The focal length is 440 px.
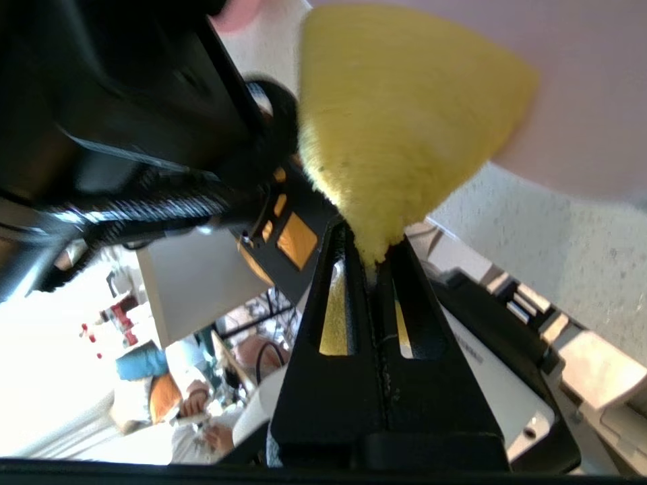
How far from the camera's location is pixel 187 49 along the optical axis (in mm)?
122

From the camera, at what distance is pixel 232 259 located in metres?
1.899

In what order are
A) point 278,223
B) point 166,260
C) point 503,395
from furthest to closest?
point 166,260 > point 278,223 > point 503,395

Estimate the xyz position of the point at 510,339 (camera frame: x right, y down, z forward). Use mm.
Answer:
(197, 103, 458)

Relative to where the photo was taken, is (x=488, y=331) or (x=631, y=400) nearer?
(x=488, y=331)

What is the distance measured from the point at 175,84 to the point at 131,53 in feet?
0.040

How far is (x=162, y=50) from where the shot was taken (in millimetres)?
115

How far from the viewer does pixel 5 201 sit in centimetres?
13.8

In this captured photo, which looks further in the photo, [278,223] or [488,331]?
[278,223]

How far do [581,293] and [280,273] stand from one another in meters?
0.362

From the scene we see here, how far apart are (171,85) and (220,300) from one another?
1837 millimetres

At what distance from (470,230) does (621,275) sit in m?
0.107

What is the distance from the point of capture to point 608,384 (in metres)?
1.028

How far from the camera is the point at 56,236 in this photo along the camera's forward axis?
0.156 m

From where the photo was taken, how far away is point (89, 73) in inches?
3.88

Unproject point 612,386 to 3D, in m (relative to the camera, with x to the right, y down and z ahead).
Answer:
(0.684, 0.341, 1.022)

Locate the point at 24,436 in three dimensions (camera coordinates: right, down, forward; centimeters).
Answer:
(-213.6, 138.9, 306.5)

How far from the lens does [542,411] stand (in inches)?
15.33

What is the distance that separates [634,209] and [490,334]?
223 mm

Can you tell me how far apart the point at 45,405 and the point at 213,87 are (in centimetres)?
383.8

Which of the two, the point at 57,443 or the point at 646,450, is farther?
the point at 57,443

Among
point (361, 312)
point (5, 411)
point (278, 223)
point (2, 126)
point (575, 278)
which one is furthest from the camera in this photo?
point (5, 411)

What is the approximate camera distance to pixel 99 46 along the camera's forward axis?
3.98 inches
